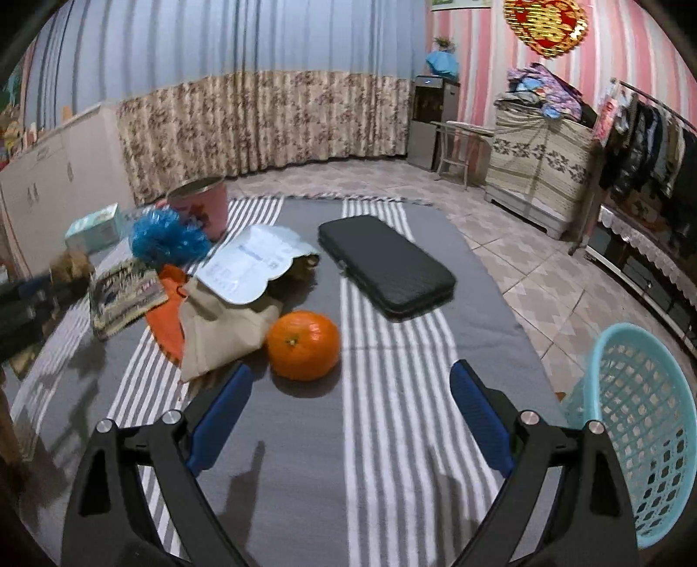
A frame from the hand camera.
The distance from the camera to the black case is twenty-five centimetres.
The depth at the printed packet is twenty centimetres.
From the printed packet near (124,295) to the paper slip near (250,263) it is sixteen centimetres.
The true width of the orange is five centimetres.
